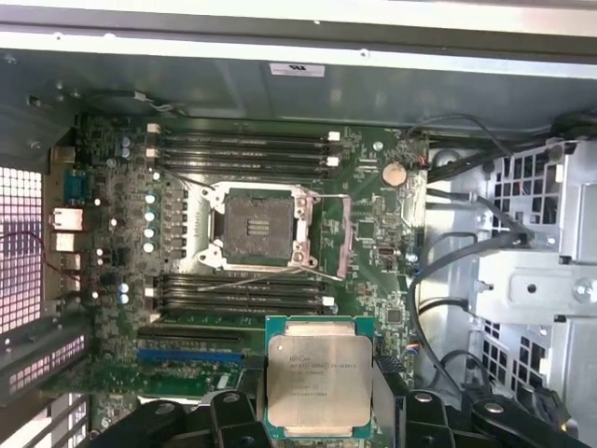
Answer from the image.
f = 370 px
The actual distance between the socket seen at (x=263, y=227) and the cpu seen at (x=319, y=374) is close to 0.186 meters.
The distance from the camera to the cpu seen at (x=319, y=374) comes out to 0.147 meters.
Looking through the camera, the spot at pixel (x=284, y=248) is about 0.319 meters away.
